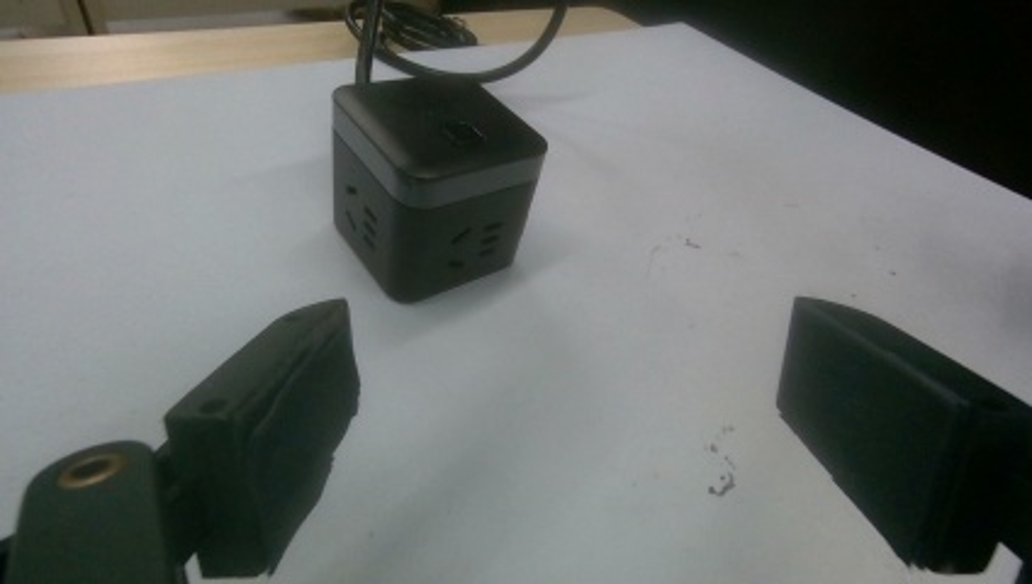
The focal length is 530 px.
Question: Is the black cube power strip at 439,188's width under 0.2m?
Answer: Yes.

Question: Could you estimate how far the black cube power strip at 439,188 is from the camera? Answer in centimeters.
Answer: 16.4cm.

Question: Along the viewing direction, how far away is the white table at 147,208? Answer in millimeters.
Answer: Looks like 202mm.

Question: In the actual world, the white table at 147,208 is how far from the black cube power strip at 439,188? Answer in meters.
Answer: Estimated: 0.124m.

